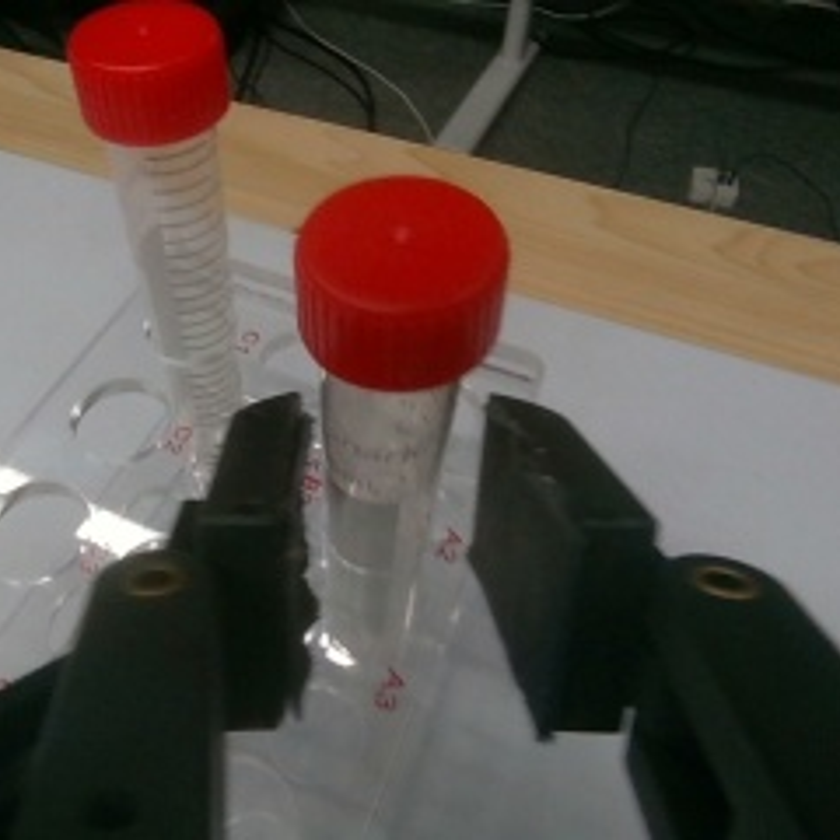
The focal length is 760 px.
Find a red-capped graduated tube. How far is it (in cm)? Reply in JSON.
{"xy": [404, 246], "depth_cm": 7.1}
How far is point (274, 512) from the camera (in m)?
0.074
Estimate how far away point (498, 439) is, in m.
0.092
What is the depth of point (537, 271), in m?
0.281
